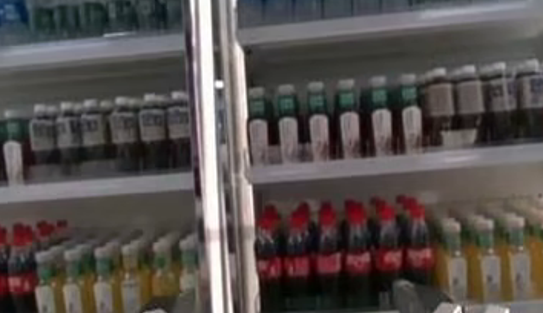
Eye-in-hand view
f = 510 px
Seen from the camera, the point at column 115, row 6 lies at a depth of 131 centimeters.
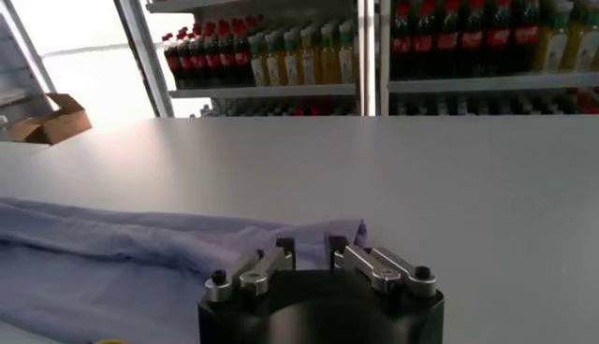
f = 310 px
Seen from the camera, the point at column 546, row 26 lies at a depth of 90 centimeters.
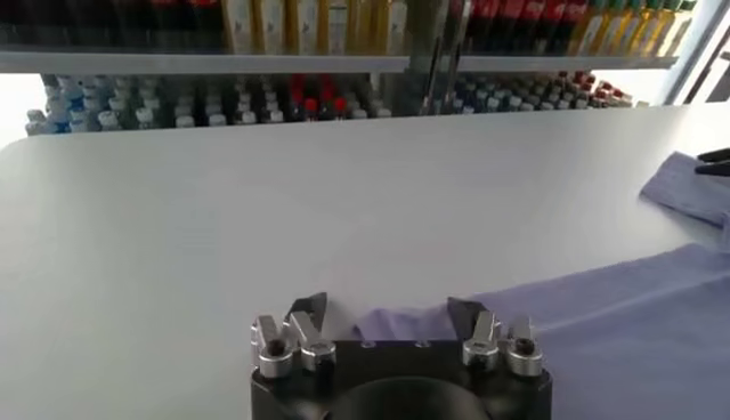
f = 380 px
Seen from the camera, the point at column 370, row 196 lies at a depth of 32 centimeters.
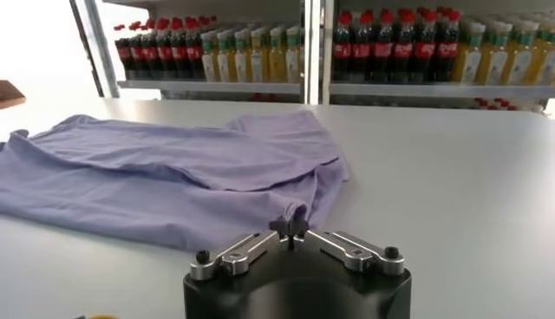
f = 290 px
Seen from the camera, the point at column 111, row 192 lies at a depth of 35 centimeters.
